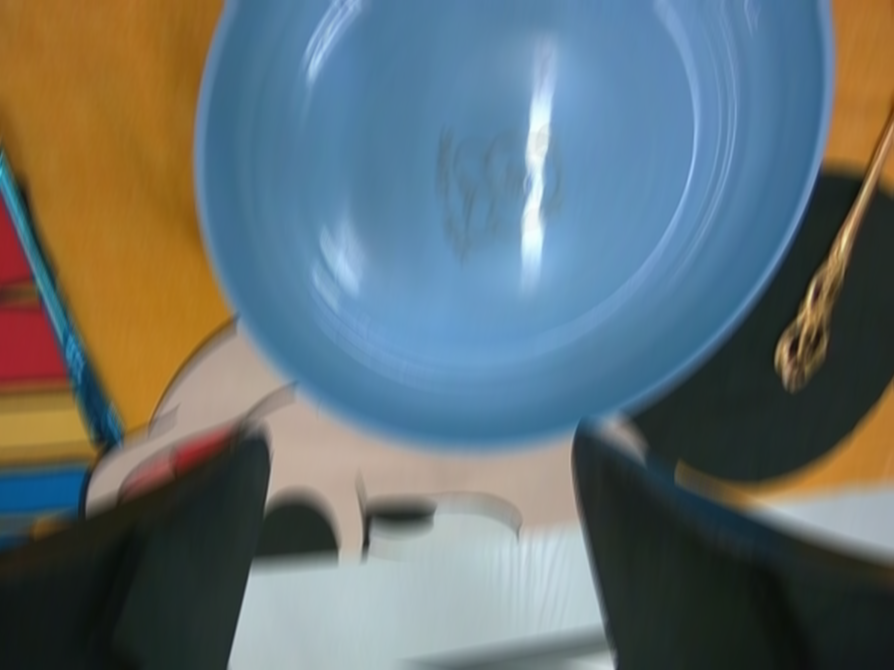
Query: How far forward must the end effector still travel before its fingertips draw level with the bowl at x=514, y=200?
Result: 97 mm along the approach axis.
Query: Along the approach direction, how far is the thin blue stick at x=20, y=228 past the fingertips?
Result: The thin blue stick at x=20, y=228: 70 mm.
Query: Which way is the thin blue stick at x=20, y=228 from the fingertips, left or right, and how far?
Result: Roughly 126 mm to the left.
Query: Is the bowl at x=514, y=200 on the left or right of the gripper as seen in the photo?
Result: Right, I think.
